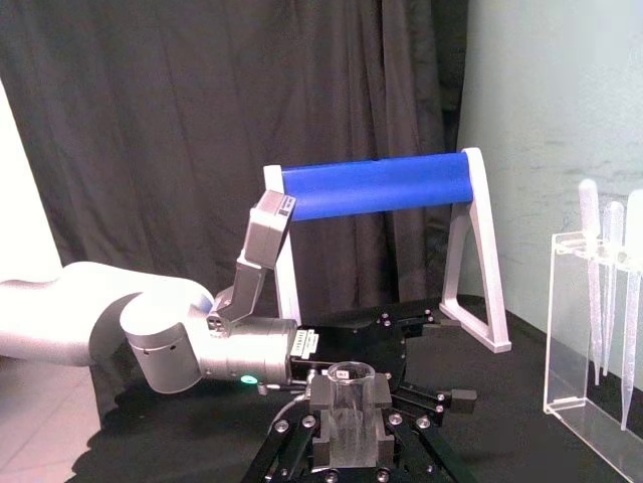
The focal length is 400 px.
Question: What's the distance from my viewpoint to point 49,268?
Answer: It's about 128.0 centimetres away.

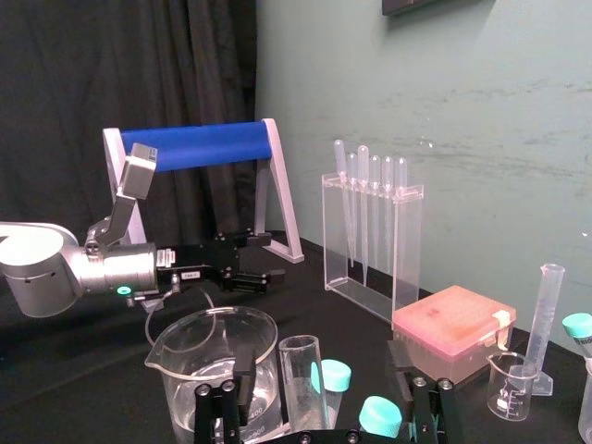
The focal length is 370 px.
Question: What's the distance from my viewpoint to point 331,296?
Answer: It's about 57.9 centimetres away.

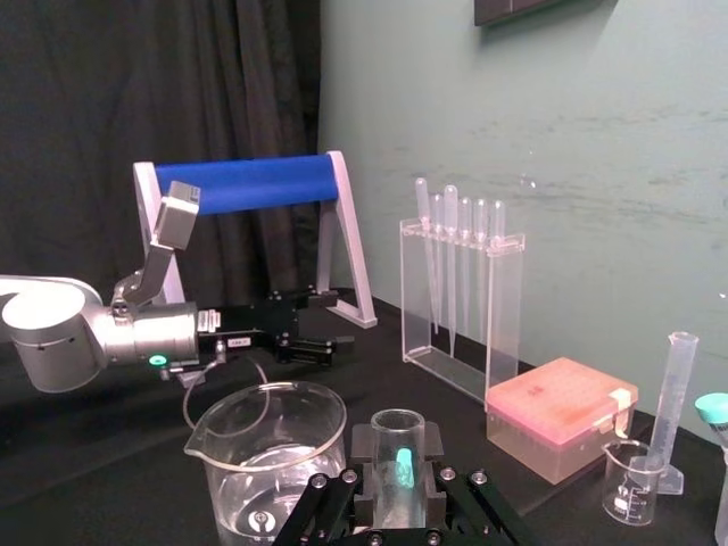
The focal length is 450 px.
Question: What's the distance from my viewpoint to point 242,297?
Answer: It's about 113.4 centimetres away.

